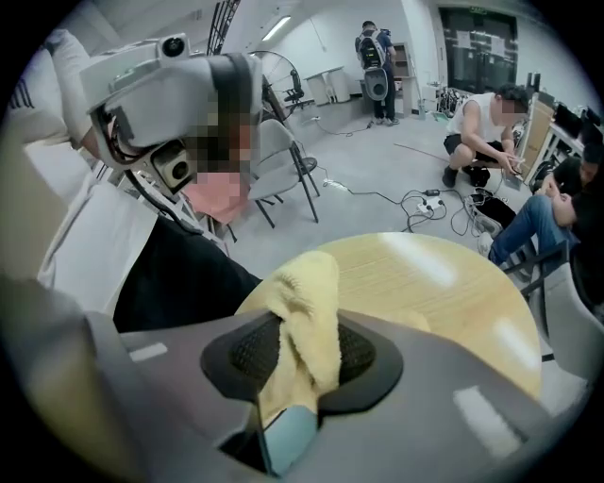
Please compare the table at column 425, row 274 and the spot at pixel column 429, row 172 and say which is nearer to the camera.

The table at column 425, row 274.

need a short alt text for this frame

Gripper view of a busy workspace

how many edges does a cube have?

A cube has 12 edges.

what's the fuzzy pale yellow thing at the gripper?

a cloth or towel

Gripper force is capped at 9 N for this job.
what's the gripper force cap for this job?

9 N

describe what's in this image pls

A fisheye wrist view shows a gripper with a yellow cloth over a round wood-toned table, with people, chairs and cables around the room behind it.

